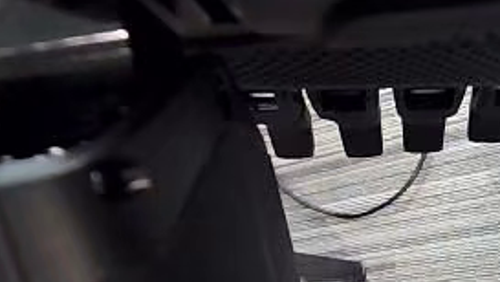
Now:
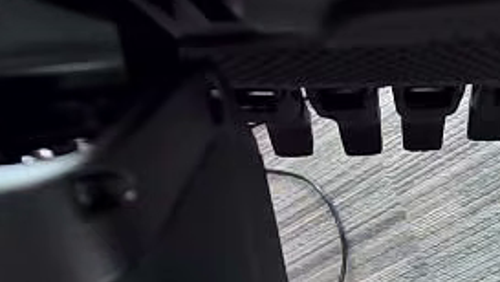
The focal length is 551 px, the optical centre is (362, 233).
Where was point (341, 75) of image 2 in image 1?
on the gripper
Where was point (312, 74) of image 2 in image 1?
on the gripper
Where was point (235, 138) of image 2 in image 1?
on the gripper
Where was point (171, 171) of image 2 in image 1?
on the gripper
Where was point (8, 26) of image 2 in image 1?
on the gripper
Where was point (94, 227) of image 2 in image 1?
on the gripper
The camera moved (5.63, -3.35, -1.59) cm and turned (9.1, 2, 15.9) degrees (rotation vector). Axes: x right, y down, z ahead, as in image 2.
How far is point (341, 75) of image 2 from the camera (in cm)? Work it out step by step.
In image 1: it moves with the camera, so can't triangulate
Depth ≈ 6.6 cm
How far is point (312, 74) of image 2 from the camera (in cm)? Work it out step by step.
In image 1: it moves with the camera, so can't triangulate
Depth ≈ 6.6 cm
